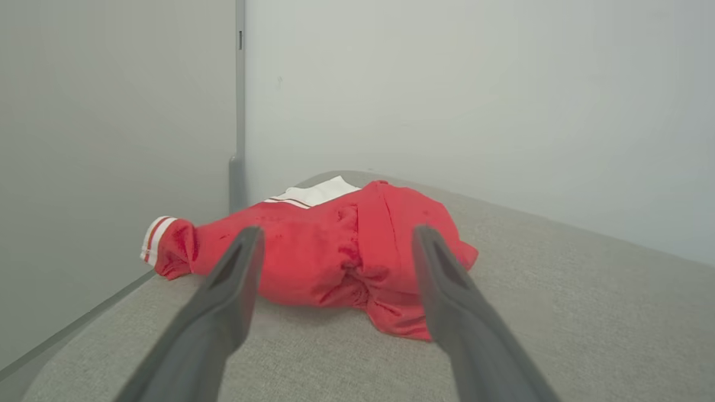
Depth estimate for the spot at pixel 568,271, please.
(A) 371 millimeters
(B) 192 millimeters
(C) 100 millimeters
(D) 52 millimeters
A
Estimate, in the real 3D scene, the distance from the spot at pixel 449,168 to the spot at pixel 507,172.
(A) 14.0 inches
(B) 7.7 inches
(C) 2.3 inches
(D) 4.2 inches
D
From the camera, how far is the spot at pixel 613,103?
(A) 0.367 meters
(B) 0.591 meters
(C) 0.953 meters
B
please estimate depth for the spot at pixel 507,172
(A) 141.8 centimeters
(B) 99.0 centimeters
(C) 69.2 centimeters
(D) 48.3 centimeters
C
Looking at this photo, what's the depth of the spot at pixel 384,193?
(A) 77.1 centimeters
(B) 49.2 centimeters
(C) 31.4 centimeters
C
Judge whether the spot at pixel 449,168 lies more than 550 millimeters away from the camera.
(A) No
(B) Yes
B
